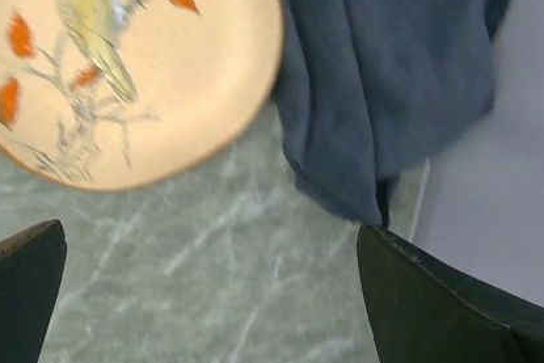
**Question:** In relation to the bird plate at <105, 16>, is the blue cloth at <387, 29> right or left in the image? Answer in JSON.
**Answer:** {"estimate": "right"}

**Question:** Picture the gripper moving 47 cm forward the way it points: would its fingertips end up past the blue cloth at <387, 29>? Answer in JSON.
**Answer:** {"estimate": true}

